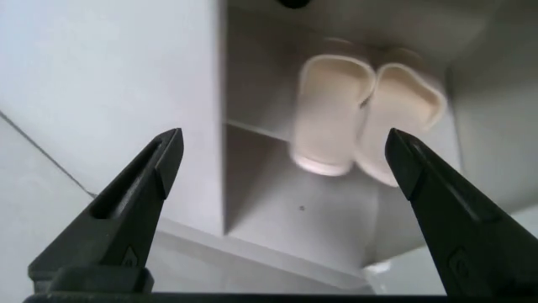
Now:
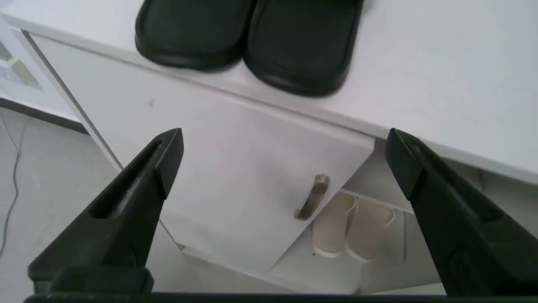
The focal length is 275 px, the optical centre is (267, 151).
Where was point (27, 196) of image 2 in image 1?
out of view
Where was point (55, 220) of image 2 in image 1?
out of view
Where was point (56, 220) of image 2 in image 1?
out of view
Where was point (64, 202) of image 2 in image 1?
out of view
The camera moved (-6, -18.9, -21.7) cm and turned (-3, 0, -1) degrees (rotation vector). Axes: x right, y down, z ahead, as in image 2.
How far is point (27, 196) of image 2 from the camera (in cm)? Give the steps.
Match in image 1: out of view, so can't triangulate
Depth by eye ≈ 82.7 cm
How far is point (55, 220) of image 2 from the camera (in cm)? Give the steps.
Match in image 1: out of view, so can't triangulate
Depth by eye ≈ 79.8 cm
